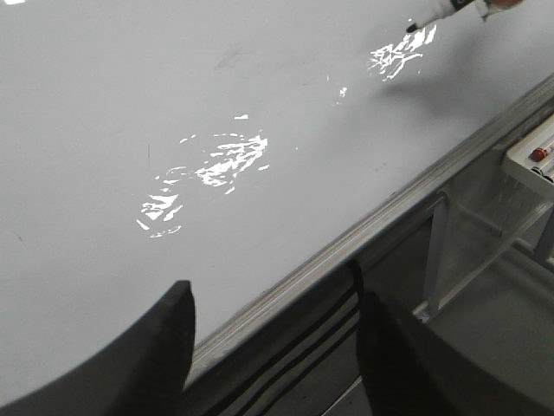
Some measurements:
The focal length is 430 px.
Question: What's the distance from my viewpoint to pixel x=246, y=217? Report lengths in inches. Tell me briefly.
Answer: 12.0 in, roughly.

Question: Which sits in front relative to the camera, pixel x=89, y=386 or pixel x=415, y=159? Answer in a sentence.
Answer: Pixel x=89, y=386 is in front.

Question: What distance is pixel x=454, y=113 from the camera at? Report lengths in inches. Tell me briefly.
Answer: Roughly 14.7 in.

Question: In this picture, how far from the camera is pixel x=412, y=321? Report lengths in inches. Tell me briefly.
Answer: 3.6 in or so.

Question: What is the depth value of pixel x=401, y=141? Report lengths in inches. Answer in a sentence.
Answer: Its depth is about 13.9 in.

